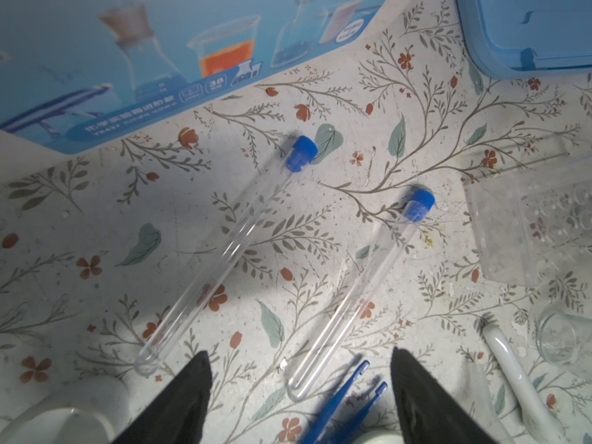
**Specify the displacement of the fingertips to the tweezers seen at [332, 406], resolved along the gripper's left-right, up-down and forward-back axes.**
22 millimetres right, 87 millimetres down and 34 millimetres forward.

**Along the tool's pointing axis, how far past the tip is the pestle seen at [511, 365]?**
It's 64 millimetres.

**In order to align with the pestle seen at [511, 365], should the arm translate left or right?**
Right, no doubt.

